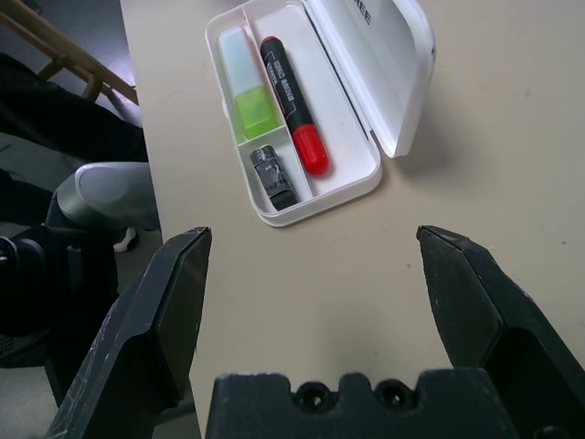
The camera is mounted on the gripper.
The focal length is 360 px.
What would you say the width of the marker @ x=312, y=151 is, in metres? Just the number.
0.017
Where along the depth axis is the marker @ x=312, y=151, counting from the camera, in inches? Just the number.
9.2
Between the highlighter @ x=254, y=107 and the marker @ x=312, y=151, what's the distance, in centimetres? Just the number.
6.0
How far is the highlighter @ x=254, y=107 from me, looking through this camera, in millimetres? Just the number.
259
